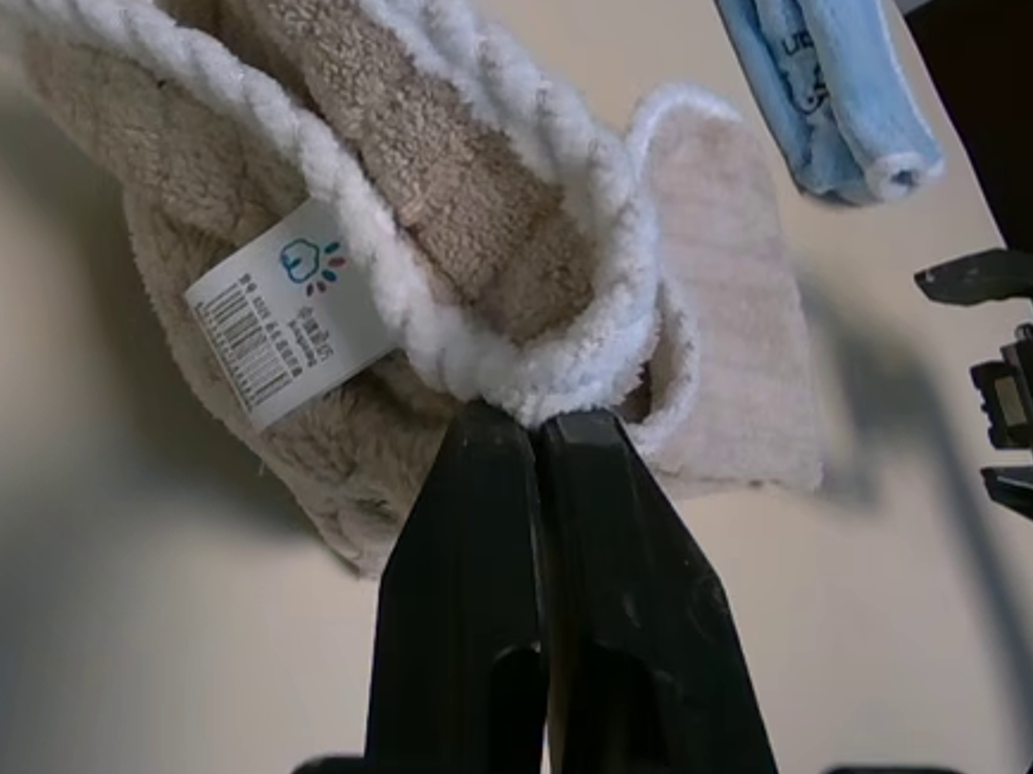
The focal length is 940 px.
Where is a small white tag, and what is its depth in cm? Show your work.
Pixel: (289, 313)
Opposite edges: (253, 242), (336, 386)
Apparent span = √((336 − 253)² + (386 − 242)²) = 166 px
Physical span ≈ 2.4 cm
Distance from the camera = focal length × physical span ÷ apparent span = 940 × 2.4 ÷ 166 = 13.6 cm
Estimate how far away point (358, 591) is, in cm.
22.6
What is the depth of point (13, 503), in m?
0.181
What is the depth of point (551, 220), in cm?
12.0
